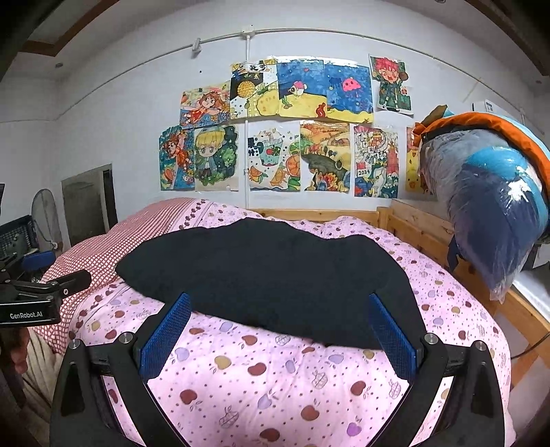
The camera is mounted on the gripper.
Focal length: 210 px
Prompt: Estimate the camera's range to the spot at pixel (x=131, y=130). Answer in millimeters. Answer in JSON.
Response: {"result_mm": 1037}

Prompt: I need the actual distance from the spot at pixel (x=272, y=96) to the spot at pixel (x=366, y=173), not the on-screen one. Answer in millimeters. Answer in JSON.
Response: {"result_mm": 611}

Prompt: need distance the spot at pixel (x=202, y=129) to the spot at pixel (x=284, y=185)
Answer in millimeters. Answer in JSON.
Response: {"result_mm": 543}

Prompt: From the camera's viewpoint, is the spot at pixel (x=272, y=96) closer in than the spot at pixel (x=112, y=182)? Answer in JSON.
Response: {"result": true}

